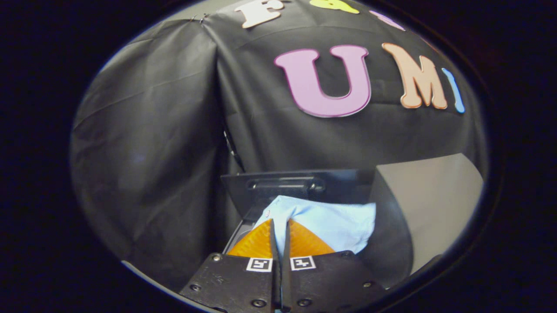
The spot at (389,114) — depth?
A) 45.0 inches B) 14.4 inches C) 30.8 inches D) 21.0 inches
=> B
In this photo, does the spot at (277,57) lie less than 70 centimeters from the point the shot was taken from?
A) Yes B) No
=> A
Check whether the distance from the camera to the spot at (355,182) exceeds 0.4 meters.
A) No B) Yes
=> A
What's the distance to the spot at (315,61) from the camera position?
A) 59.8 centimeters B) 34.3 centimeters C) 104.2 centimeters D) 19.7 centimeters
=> B
